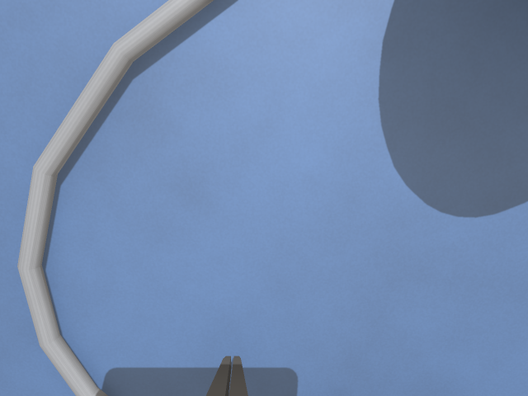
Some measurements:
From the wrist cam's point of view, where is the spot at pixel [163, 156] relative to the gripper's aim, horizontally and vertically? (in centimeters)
Lining the jaws up with the spot at pixel [163, 156] requires a translation of 1.9 centimetres left and 6.6 centimetres up.
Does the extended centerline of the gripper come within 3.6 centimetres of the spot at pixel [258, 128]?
No
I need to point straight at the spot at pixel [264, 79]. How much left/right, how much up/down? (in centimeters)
To face the spot at pixel [264, 79] head-on, the hand should translate 1.0 centimetres right and 8.7 centimetres up.
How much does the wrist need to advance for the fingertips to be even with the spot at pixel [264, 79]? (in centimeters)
Ignoring sideways offset, the spot at pixel [264, 79] is ahead of the fingertips along the gripper's pointing direction by 0.7 centimetres.
